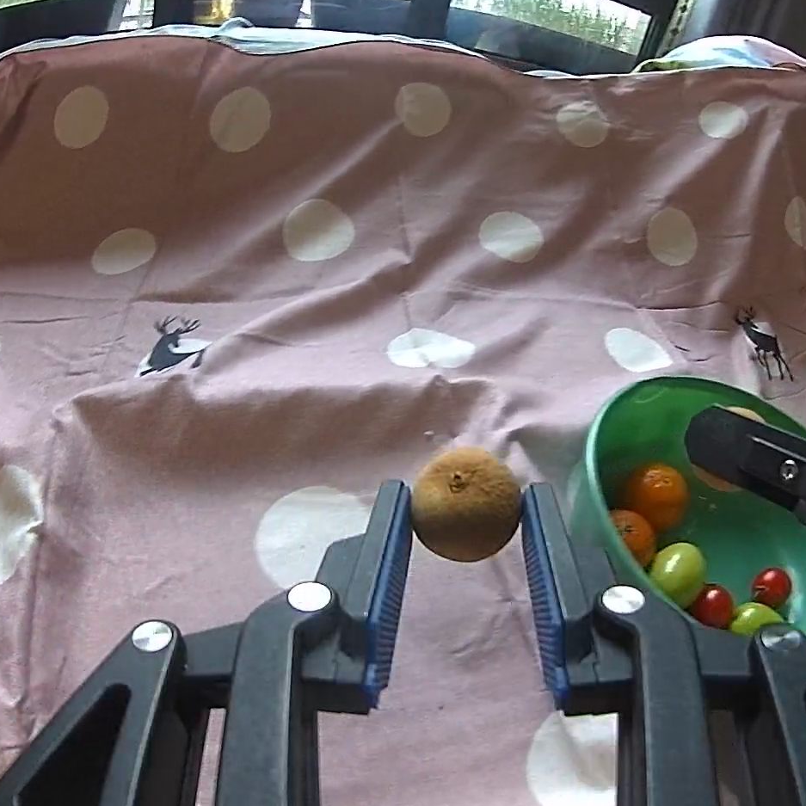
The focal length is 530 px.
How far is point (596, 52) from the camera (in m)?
1.273
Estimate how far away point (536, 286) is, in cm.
52.1
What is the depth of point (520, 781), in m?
0.182
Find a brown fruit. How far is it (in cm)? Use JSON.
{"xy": [467, 516], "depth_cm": 11.7}
